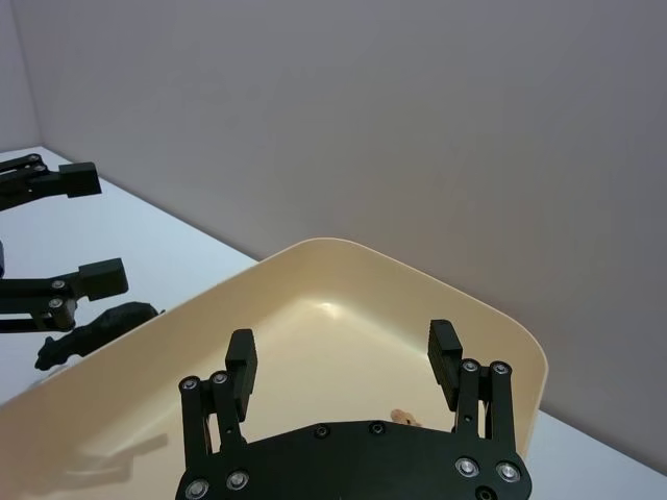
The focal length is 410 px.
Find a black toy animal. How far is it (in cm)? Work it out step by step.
Position in the image: (100, 328)
Opposite edges: (35, 360), (153, 306)
Size in the image = √((153 − 35)² + (360 − 306)²) = 130 px
Real size ≈ 10.2 cm
Distance from the camera = focal length × real size ÷ size in the image = 410 × 10.2 ÷ 130 = 32.2 cm
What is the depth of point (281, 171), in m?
0.45
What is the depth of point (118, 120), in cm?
58.8
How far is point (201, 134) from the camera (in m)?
0.49
